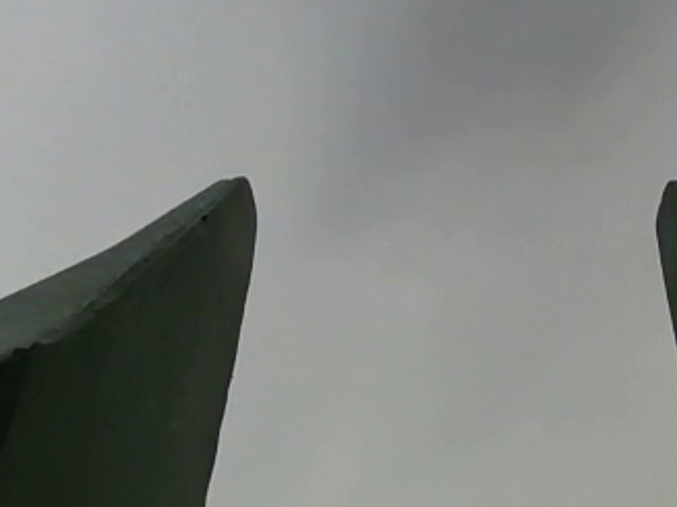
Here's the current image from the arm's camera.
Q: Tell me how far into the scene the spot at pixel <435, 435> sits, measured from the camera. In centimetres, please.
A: approx. 28.3 cm
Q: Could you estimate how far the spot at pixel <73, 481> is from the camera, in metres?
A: approx. 0.088 m
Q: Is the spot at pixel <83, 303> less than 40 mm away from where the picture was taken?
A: no
